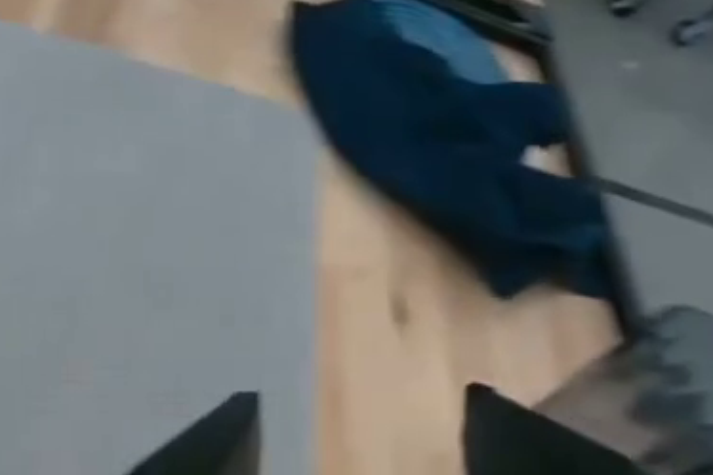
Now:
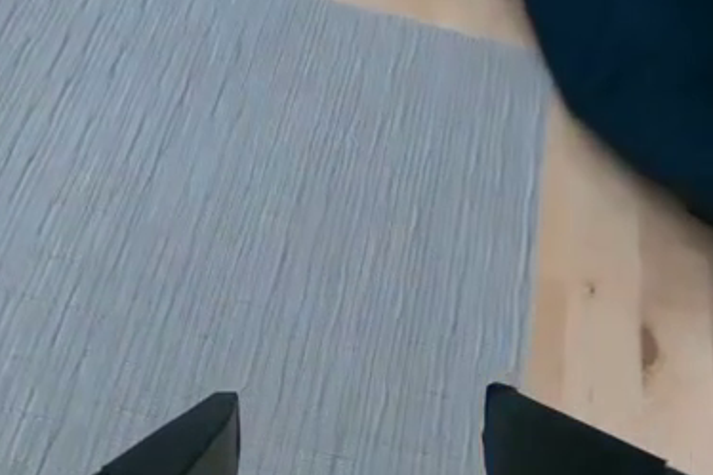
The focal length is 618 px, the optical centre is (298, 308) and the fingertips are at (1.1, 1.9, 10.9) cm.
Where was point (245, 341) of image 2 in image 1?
[91, 316]
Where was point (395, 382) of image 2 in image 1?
[218, 341]
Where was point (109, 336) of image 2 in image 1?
out of view
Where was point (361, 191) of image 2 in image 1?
[178, 207]
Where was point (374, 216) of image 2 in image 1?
[190, 225]
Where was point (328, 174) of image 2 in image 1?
[151, 193]
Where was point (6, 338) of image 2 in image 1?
out of view
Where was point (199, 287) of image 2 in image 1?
[47, 276]
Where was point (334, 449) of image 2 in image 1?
[177, 391]
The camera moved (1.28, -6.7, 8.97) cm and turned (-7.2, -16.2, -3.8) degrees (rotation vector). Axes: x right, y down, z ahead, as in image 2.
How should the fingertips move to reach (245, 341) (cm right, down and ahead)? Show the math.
Same point in image 1: (91, 316)
Lens distortion: small
Corrected for the turn = (91, 316) rotated by (7.2, 16.2, 3.8) degrees = (275, 232)
Shift in y = 232 - 341 = -109 px
Pixels from centre = 232 - 308 = -76 px
Depth = (focal length * move down - pixels from centre * move ahead) / shift = (618 * (-6.7) - (-76) * 8.97) / (-109) = (-4140.6 - (-681.72)) / (-109) = -3458.88 / (-109) = 31.7 cm
Right of the camera = (x - centre x) * depth / focal length = (245 - 298) * 31.7 / 618 = -2.7 cm
Down from the camera = (y - centre y) * depth / focal length = (341 - 308) * 31.7 / 618 = 1.7 cm
Offset = (right, down, depth) - fingertips = (-2.7, 1.7, 31.7) - (1.1, 1.9, 10.9) = (-3.8, -0.2, 20.8) cm
Would closing now pinch that exact spot? no
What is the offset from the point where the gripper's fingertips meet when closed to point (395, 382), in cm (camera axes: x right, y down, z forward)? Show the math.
Same point in image 1: (218, 341)
Lens distortion: small
Corrected for the turn = (218, 341) rotated by (7.2, 16.2, 3.8) degrees = (395, 263)
Shift in y = 263 - 382 = -119 px
Pixels from centre = 263 - 308 = -45 px
Depth = (focal length * move down - pixels from centre * move ahead) / shift = (618 * (-6.7) - (-45) * 8.97) / (-119) = (-4140.6 - (-403.65)) / (-119) = -3736.95 / (-119) = 31.4 cm
Right of the camera = (x - centre x) * depth / focal length = (395 - 298) * 31.4 / 618 = 4.9 cm
Down from the camera = (y - centre y) * depth / focal length = (382 - 308) * 31.4 / 618 = 3.8 cm
Offset = (right, down, depth) - fingertips = (4.9, 3.8, 31.4) - (1.1, 1.9, 10.9) = (3.8, 1.9, 20.5) cm
Would closing now pinch that exact spot? no
